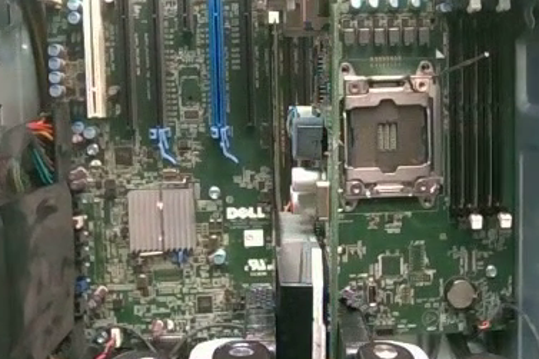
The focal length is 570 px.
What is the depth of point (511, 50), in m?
0.391
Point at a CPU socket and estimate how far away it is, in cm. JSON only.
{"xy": [389, 110], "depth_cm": 38.9}
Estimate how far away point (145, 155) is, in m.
0.387
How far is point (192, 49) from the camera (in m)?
0.384
